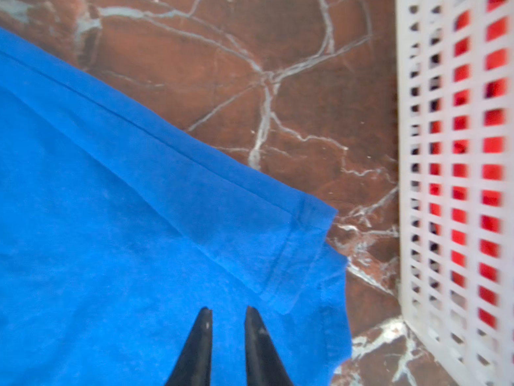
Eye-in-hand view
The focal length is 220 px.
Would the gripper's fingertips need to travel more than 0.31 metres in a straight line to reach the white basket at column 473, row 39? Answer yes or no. no
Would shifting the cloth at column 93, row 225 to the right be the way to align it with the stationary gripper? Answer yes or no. yes
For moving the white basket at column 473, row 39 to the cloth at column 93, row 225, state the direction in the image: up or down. down
